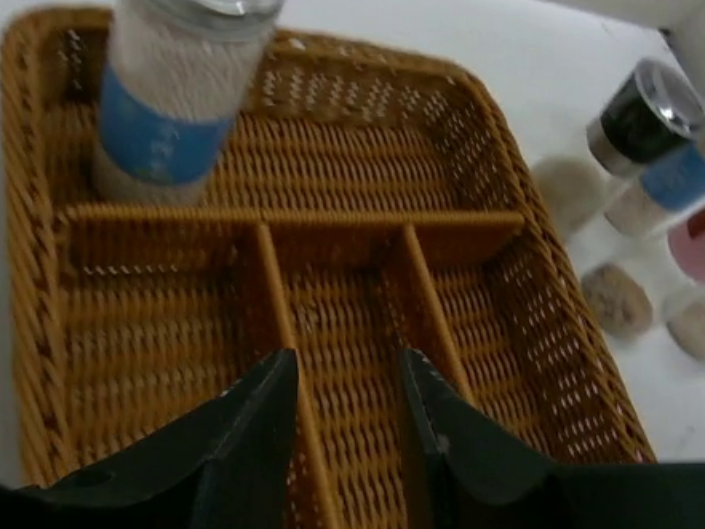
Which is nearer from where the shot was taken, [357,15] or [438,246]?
[438,246]

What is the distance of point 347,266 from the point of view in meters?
0.362

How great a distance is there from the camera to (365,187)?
1.343 feet

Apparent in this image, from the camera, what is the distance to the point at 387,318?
1.181 feet

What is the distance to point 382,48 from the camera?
403mm

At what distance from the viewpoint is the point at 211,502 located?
0.255 feet

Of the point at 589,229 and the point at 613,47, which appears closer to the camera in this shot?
the point at 589,229

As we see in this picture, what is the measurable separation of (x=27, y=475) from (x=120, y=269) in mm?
118

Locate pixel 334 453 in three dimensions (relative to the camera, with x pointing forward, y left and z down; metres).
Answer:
(0.312, 0.009, 0.096)

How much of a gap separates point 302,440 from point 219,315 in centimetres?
9.4

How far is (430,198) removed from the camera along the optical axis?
16.86 inches

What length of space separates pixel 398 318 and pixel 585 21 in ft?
1.660

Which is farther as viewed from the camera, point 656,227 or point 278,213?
point 656,227

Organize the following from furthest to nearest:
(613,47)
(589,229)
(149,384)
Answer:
(613,47) → (589,229) → (149,384)

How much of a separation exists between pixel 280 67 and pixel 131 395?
0.209 m

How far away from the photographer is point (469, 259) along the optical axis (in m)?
0.403

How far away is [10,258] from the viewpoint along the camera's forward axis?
241 mm

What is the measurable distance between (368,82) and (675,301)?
9.98 inches

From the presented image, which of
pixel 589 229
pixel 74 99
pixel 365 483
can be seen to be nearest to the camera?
pixel 365 483

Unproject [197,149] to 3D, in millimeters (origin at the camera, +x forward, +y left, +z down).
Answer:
(282, 69, -51)

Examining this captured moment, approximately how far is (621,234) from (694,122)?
15.3cm

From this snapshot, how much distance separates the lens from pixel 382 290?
14.40 inches

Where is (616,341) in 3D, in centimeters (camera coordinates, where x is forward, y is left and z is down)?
(45.2, -19.4, 5.7)
